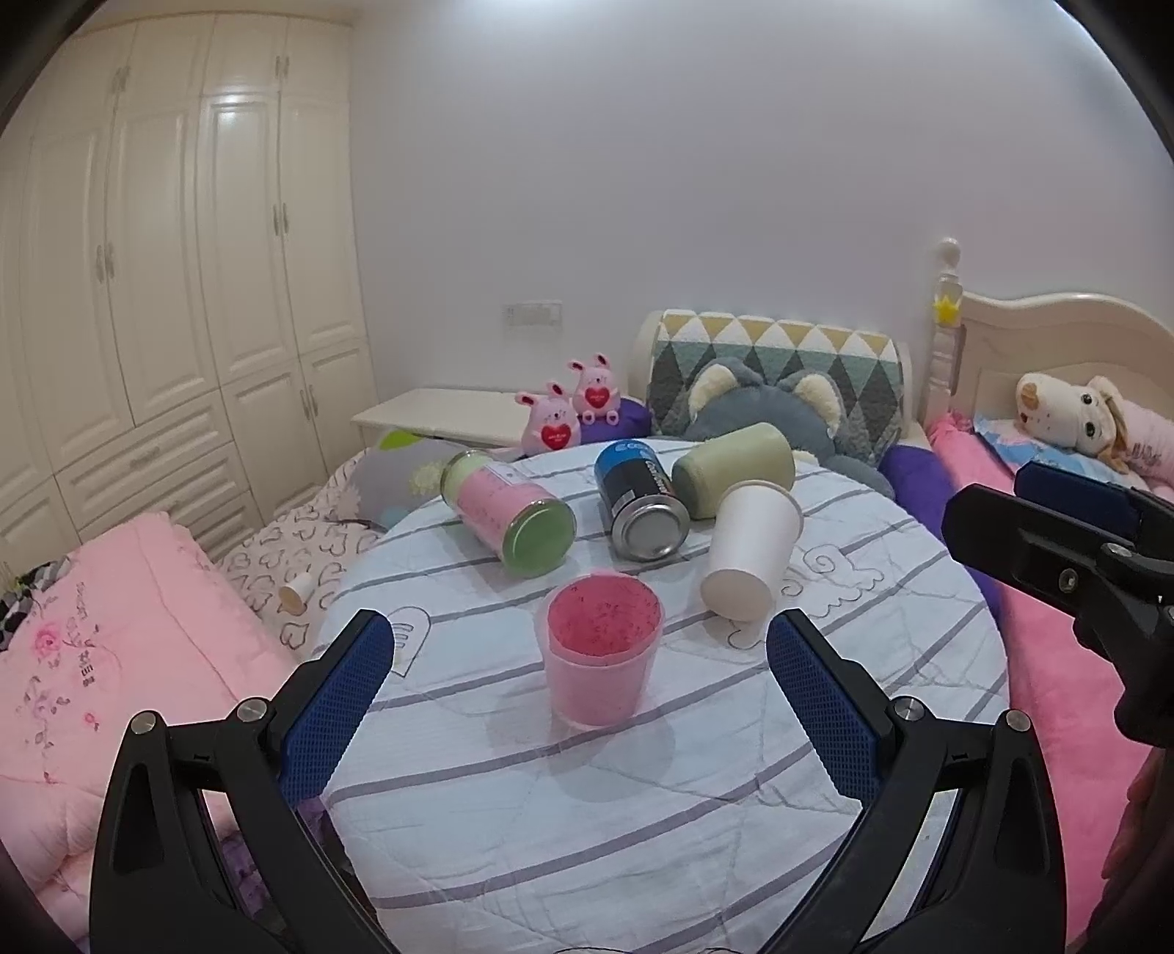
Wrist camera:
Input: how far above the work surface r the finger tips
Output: The tips are 14.1 cm up.
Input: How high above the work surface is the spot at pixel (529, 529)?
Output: It's 4.4 cm up.
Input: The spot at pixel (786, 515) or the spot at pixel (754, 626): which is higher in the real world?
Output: The spot at pixel (786, 515) is higher.
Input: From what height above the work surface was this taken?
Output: The camera is at 23.2 cm.
